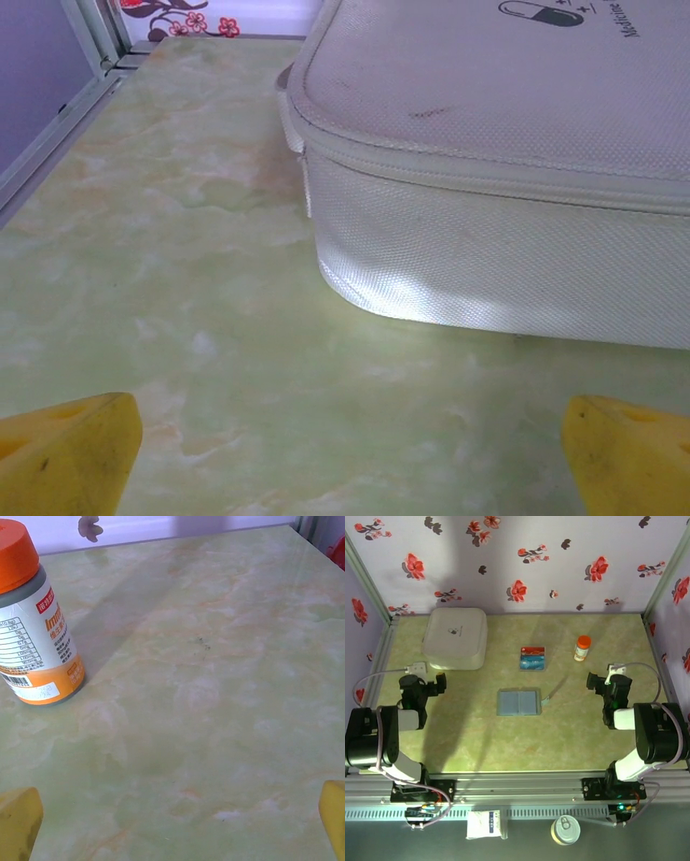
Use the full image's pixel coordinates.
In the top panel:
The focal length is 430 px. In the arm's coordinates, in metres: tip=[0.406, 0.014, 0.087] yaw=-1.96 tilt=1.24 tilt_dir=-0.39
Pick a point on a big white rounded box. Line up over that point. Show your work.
Big white rounded box: pixel (507, 161)
Going straight down, the gripper lands at: (348, 479)
Offset right in the picture ≈ 0.046 m
Offset up in the picture ≈ 0.063 m
Picture right, in the arm's axes = (cos(yaw), sin(yaw)) = (cos(-1.96), sin(-1.96)) = (-0.379, -0.925)
Picture up, in the arm's axes = (-sin(yaw), cos(yaw)) = (0.925, -0.379)
Move = offset right × picture right + offset up × picture up = 0.046 × (-0.379, -0.925) + 0.063 × (0.925, -0.379) = (0.041, -0.066) m
New position = tip + move = (0.406, 0.014) + (0.041, -0.066) = (0.447, -0.052) m
Length of the move = √(0.041² + (-0.066)²) = 0.078 m
Already lined up (within 0.02 m)? 0.078 ≥ 0.02, so no
